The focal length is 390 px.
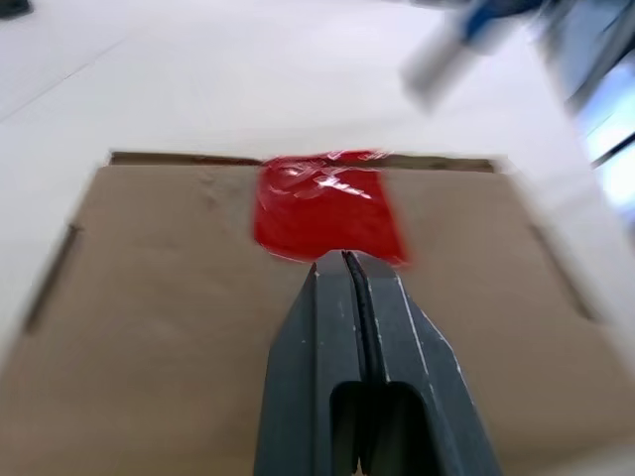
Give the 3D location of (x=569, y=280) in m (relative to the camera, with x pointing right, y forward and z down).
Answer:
(0.074, 0.114, 0.012)

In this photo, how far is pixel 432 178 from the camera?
133 millimetres

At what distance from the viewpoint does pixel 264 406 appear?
0.06m

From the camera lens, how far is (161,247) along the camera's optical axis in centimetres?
11.0

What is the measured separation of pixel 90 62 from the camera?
30.1 centimetres

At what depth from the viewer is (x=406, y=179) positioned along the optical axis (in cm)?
13.4

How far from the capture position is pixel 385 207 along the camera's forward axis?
0.418 ft

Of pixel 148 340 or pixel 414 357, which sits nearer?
pixel 414 357

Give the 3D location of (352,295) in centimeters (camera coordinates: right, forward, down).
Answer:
(0.6, 7.0, 1.0)

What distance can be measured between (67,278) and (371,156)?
0.340ft

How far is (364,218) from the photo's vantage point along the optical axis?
12.3 centimetres

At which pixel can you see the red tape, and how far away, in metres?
(327, 206), 0.123 metres

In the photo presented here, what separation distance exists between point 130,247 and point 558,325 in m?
0.12

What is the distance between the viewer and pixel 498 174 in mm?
139

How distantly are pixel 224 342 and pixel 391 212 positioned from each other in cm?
6.7

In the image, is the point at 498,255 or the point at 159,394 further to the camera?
the point at 498,255
